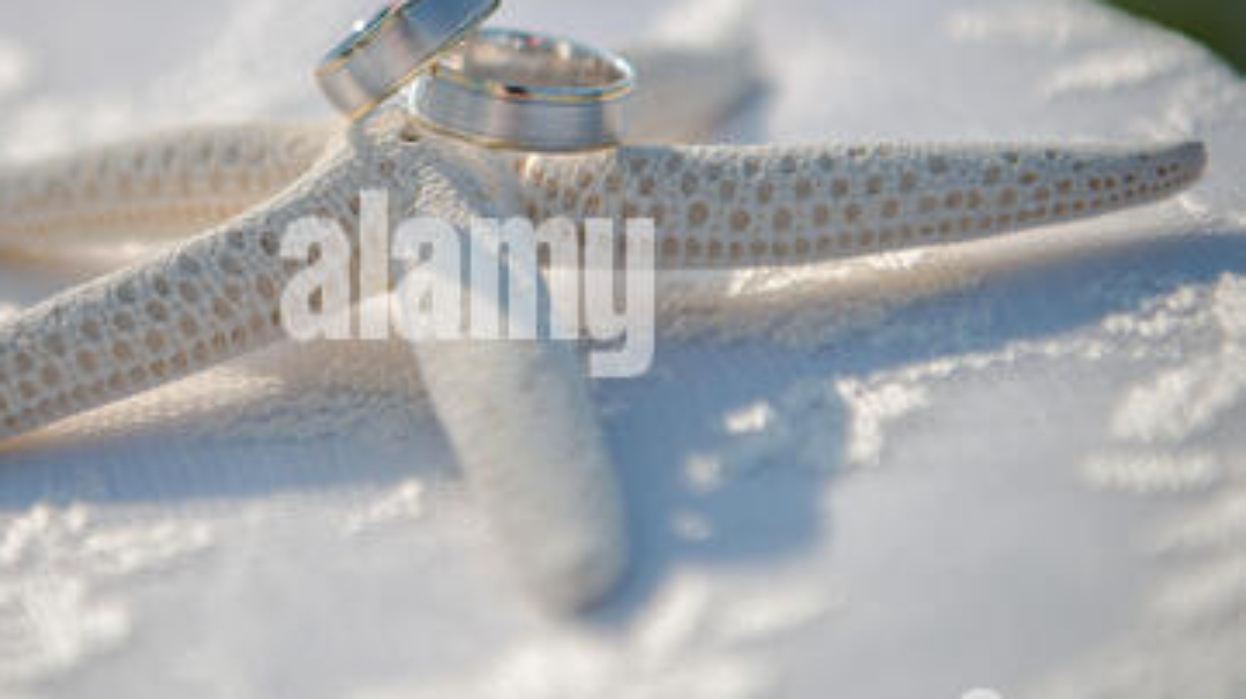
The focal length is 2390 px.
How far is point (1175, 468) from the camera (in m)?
0.213
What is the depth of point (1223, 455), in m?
0.214
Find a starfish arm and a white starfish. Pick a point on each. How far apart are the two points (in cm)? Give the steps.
Starfish arm: at (846, 192), depth ~ 22.2 cm
White starfish: at (423, 178), depth ~ 22.5 cm
Offset across the image ~ 3.9 cm
Depth offset = 22.5 - 22.2 = 0.3 cm
Distance = sqrt(offset across the image**2 + depth offset**2) = sqrt(3.9**2 + 0.3**2) = 3.9 cm
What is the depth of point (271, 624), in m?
0.203
